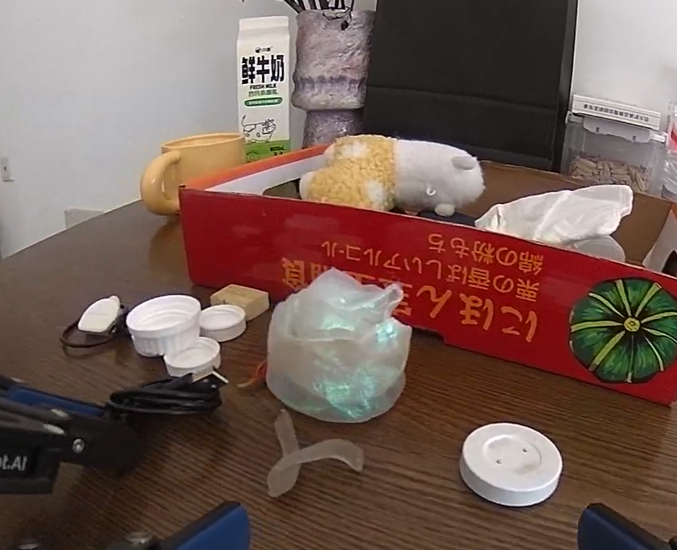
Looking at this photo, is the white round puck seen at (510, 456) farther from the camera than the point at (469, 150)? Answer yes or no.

no

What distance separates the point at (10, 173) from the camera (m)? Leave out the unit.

1.425

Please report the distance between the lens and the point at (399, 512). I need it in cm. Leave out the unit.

17.0

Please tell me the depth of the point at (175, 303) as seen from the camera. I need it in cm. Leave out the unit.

27.5

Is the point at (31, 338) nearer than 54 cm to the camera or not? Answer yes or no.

yes

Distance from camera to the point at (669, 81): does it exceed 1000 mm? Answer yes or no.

no

